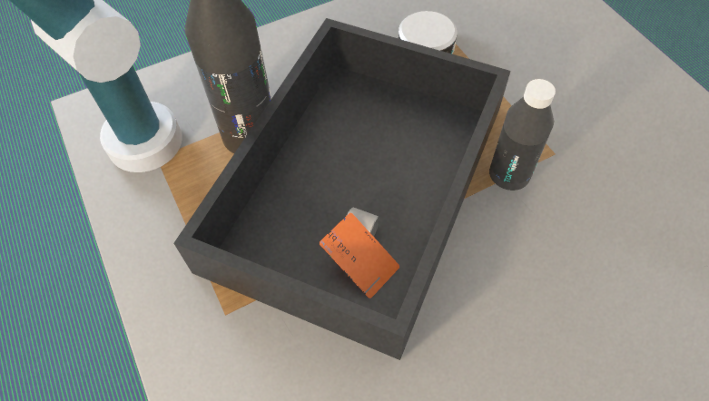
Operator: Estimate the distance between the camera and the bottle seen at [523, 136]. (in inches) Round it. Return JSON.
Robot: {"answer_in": 25}
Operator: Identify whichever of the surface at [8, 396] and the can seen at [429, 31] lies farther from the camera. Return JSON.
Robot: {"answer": "surface at [8, 396]"}
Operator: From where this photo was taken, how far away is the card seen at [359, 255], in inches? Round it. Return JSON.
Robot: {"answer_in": 26}
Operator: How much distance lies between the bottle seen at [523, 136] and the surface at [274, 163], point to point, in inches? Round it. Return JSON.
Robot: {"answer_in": 12}
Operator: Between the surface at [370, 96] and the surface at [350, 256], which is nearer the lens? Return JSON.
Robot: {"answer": "surface at [350, 256]"}
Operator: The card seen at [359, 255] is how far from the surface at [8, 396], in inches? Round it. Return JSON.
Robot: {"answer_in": 40}
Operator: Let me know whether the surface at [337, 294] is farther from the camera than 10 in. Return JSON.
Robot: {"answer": true}
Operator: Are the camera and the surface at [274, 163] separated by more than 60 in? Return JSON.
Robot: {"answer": false}
